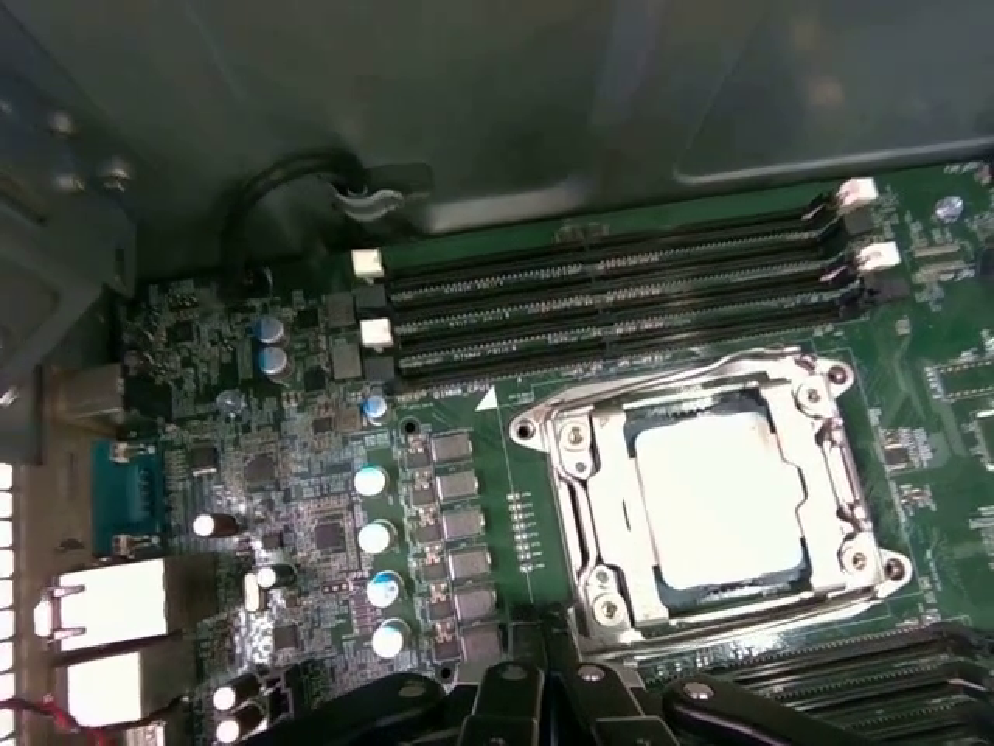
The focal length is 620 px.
1. Can you estimate how wide the silver cpu cover actually is? Roughly is fine.
The silver cpu cover: about 83 mm.
2. Looking at this photo, what's the depth of the green motherboard? Roughly is fine.
The depth is 173 mm.
3. Estimate the distance between the camera and the silver cpu cover. Roughly is fine.
163 mm.
